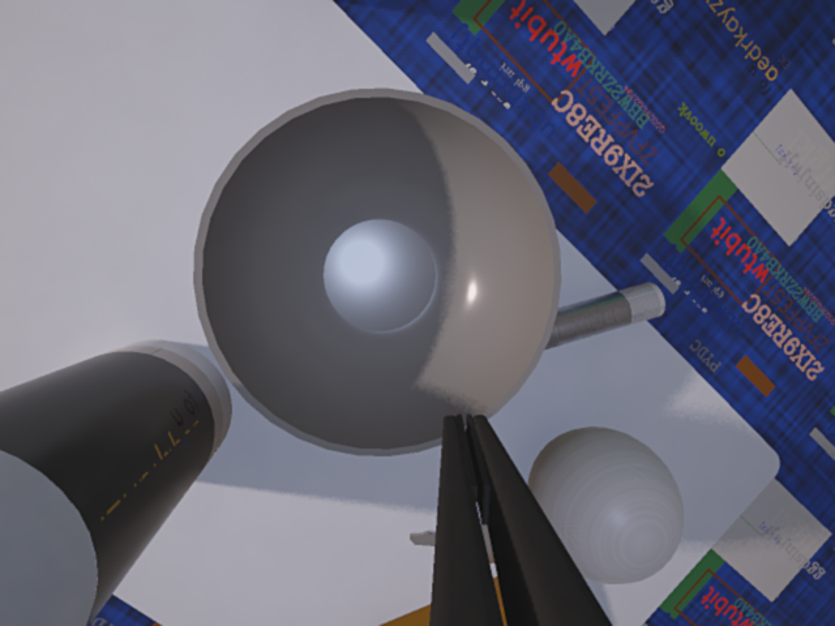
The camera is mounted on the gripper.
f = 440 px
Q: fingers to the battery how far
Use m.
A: 0.139 metres
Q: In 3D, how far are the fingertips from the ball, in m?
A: 0.111 metres
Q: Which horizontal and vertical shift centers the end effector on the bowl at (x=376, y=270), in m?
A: Left by 0.029 metres, up by 0.014 metres
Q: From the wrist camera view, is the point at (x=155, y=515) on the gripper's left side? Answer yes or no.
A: Yes
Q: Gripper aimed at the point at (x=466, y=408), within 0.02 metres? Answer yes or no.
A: No
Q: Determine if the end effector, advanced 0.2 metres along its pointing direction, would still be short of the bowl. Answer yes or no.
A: No
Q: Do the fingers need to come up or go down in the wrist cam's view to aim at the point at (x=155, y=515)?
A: Down
